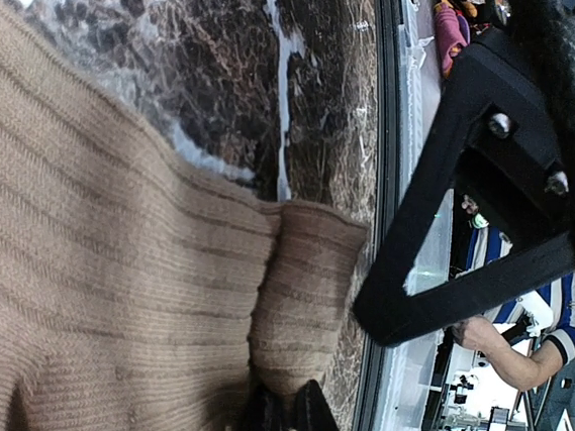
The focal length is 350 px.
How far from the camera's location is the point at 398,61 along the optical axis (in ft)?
0.75

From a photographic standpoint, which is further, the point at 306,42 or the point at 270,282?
the point at 306,42

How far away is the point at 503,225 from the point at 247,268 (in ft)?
0.28

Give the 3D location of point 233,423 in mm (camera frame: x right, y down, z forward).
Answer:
(-14, 54, 78)

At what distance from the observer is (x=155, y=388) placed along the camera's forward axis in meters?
0.06

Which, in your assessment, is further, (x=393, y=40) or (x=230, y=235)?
(x=393, y=40)

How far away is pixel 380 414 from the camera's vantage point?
0.770 feet

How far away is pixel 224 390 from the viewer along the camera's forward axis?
0.245 feet

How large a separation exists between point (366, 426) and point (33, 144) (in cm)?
25.8

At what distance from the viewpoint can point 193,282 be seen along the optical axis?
6.6 centimetres

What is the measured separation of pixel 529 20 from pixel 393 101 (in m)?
0.15

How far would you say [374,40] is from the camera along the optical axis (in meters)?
0.18

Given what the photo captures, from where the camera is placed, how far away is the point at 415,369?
37.0cm

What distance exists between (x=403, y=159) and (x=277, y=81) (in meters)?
0.16

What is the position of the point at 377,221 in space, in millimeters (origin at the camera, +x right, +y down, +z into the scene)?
(49, 3, 187)

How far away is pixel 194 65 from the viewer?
0.229 feet

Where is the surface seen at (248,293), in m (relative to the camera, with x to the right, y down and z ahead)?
(-0.009, 0.019, 0.081)

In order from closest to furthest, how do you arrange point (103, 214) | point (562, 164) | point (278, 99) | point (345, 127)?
1. point (103, 214)
2. point (562, 164)
3. point (278, 99)
4. point (345, 127)

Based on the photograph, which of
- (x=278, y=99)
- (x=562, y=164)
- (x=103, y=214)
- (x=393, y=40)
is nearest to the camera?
(x=103, y=214)

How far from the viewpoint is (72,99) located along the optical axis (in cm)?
4.2

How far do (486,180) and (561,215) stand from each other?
0.099 feet

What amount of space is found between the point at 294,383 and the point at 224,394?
0.060 feet

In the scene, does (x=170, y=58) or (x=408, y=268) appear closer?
(x=170, y=58)
